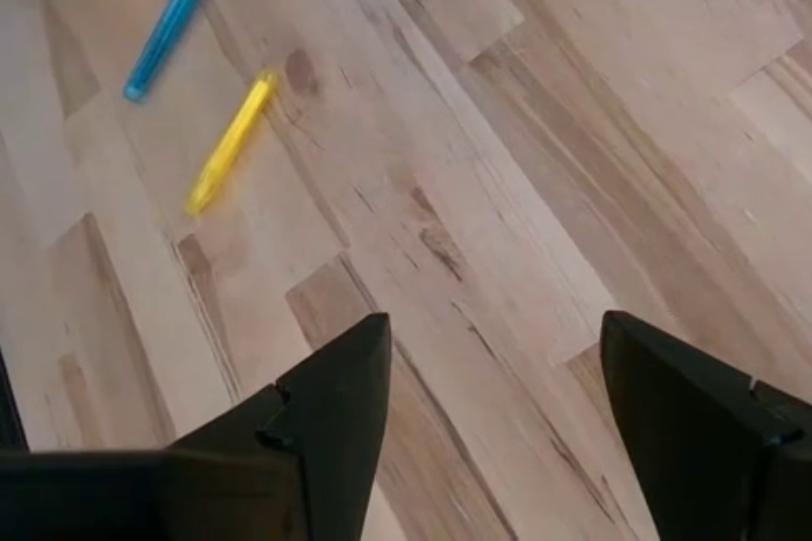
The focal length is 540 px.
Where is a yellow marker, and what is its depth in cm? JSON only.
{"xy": [219, 162], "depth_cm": 29.2}
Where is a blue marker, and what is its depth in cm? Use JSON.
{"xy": [179, 9], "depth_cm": 32.3}
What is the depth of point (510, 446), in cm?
22.9
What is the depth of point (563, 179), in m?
0.242
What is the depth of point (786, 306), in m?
0.207
